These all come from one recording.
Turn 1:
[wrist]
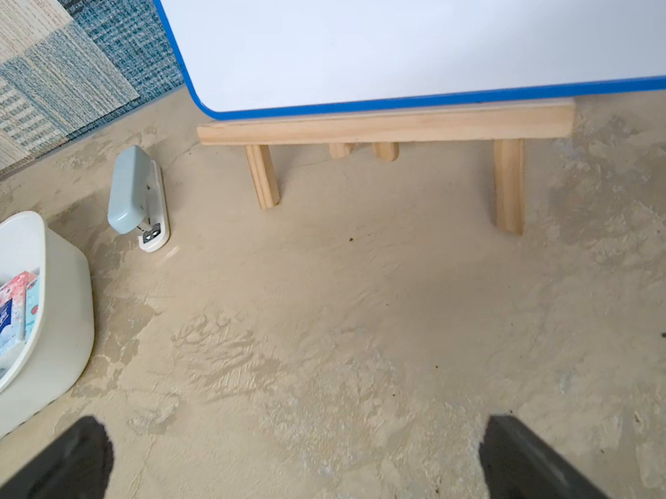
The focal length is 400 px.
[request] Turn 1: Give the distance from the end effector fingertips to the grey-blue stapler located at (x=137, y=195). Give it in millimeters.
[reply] 301 mm
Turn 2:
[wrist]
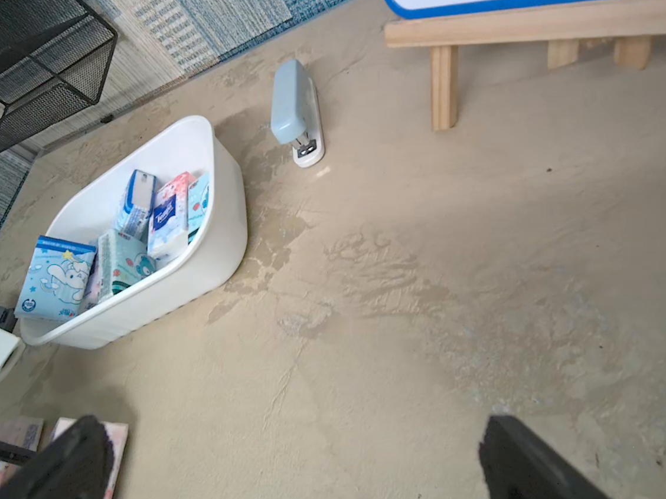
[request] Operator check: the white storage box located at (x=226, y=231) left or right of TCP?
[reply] left
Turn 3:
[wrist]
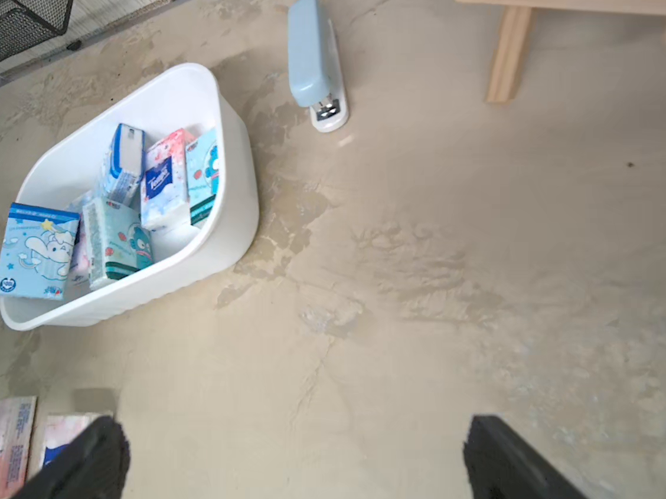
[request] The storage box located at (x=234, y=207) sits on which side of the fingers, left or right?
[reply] left
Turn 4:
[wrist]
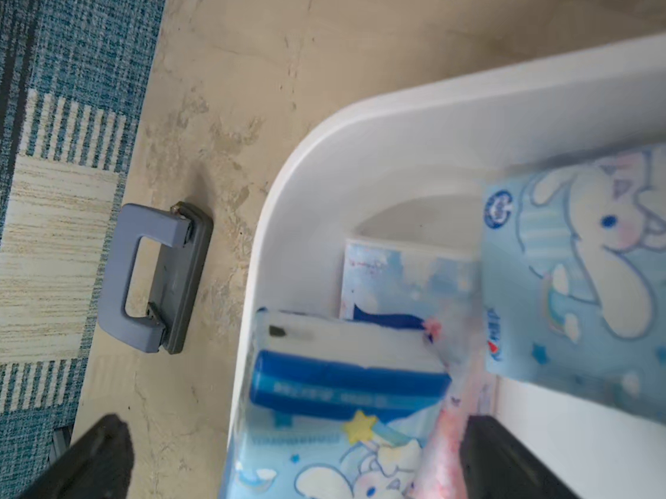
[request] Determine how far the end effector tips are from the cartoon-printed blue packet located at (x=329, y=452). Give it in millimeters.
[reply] 14 mm
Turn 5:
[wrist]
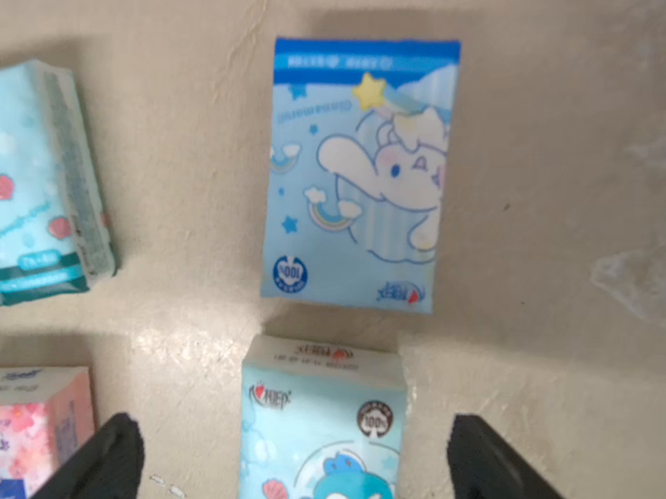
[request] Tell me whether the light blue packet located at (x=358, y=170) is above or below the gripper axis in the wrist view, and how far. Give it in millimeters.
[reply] 47 mm up
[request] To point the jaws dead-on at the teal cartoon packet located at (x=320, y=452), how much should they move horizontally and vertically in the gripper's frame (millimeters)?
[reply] 7 mm right; 30 mm down
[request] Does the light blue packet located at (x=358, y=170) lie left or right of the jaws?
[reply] right
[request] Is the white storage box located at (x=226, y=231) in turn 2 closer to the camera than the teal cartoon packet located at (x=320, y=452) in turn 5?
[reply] no
